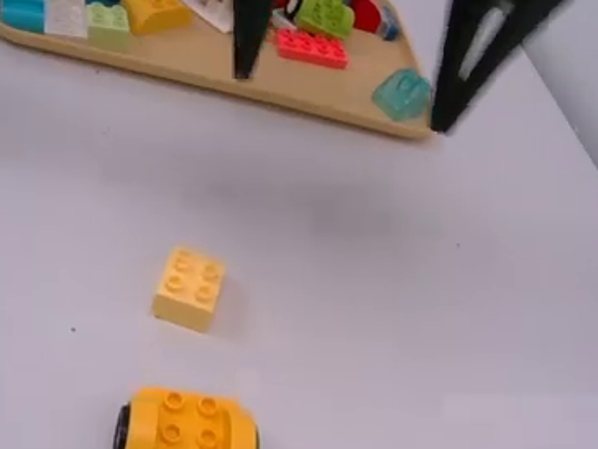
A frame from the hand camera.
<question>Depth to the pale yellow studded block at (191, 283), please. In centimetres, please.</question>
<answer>34.0</answer>
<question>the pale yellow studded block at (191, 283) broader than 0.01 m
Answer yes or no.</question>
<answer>yes</answer>
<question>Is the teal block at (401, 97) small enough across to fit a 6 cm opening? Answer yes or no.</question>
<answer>yes</answer>
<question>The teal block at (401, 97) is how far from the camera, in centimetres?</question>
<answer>53.7</answer>
